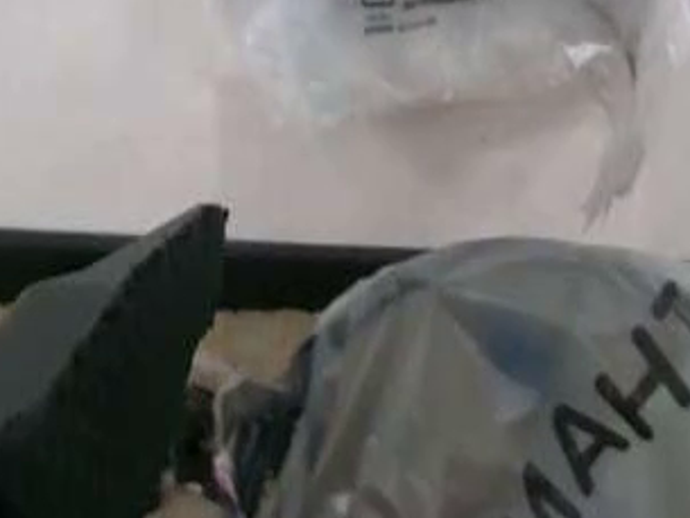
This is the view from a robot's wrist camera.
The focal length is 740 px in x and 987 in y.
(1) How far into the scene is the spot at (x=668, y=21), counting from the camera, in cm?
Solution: approximately 31.1 cm
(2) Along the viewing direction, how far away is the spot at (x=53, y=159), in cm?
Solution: approximately 48.2 cm
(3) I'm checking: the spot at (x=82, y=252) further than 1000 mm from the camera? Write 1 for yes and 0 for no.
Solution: 0
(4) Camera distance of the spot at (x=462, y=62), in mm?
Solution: approximately 418 mm
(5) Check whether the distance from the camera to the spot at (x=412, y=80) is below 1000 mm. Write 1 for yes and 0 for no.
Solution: 1
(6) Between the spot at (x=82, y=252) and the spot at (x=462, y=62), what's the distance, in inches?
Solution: approximately 10.9 in
